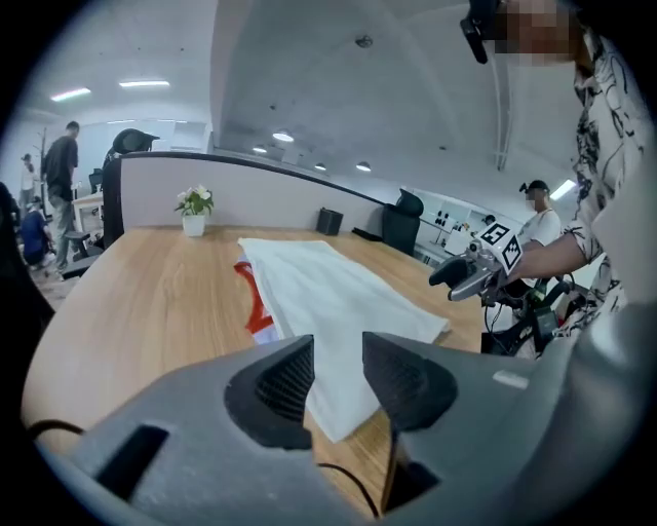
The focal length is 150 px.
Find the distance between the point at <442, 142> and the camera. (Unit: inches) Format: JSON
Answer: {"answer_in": 121.4}
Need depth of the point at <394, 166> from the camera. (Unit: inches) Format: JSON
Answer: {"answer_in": 192.3}
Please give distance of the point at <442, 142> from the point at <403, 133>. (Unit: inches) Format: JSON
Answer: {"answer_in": 43.8}
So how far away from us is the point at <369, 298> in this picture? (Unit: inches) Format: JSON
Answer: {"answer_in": 13.3}
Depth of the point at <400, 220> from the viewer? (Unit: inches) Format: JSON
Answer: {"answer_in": 43.6}
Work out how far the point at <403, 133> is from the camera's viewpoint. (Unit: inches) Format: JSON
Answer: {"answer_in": 134.4}
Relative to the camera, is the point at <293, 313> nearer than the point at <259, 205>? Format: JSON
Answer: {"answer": true}
